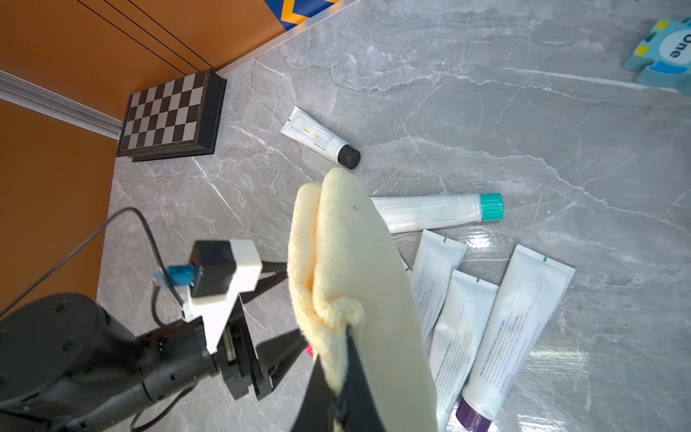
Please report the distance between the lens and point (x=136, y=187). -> About 615 mm.
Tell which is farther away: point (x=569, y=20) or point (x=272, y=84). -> I think point (x=272, y=84).
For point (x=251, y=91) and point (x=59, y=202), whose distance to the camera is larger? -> It's point (x=59, y=202).
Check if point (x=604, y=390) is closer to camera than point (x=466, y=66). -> Yep.
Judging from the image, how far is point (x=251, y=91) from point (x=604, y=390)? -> ~616 mm
